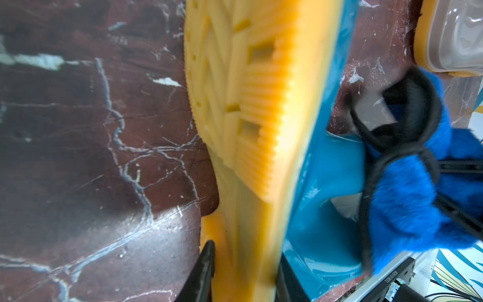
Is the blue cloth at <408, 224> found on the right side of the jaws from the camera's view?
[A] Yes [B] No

A

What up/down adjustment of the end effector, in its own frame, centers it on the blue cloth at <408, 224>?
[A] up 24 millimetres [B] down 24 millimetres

B

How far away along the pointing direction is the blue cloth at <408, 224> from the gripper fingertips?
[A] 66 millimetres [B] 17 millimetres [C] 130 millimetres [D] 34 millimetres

D

